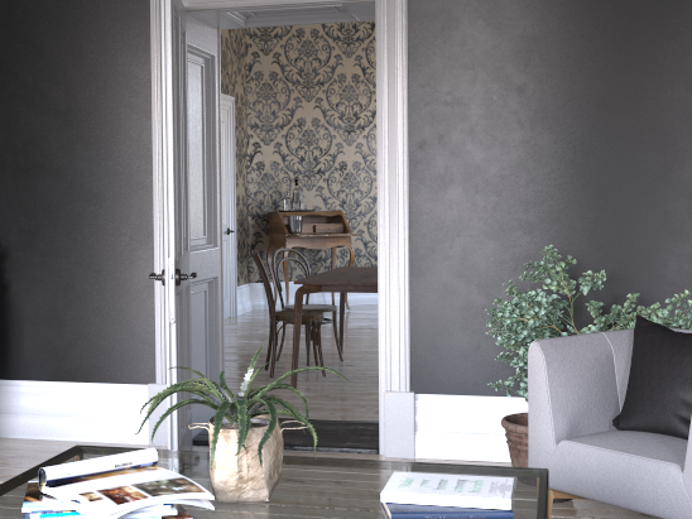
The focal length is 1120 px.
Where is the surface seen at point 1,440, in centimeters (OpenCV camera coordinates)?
(-194, 102, 620)

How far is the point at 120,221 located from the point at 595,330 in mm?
2665

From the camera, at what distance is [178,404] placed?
2.77m

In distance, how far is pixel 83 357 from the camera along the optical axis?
6183mm

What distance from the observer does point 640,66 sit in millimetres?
5561

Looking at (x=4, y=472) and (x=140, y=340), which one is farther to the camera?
(x=140, y=340)

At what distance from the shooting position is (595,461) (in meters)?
4.03

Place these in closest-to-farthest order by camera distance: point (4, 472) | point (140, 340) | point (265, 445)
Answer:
point (265, 445) < point (4, 472) < point (140, 340)

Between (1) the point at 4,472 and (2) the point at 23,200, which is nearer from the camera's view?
(1) the point at 4,472

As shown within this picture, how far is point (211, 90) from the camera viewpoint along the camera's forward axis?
6.59 meters

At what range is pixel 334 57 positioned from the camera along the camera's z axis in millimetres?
13984

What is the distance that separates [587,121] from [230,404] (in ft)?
11.1

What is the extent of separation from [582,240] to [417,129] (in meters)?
0.99

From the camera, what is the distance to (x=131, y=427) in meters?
6.11

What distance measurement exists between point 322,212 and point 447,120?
7785mm

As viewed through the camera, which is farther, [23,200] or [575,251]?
[23,200]

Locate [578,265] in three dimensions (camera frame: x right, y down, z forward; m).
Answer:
(1.15, 0.03, 5.67)

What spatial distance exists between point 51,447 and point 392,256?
2124 millimetres

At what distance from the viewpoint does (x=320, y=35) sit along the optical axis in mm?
13893

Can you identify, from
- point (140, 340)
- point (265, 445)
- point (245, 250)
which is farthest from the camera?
point (245, 250)

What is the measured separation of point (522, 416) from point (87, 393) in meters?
2.43

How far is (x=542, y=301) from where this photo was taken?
4714mm

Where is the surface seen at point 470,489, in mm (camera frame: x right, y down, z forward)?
(301, 562, 2787)
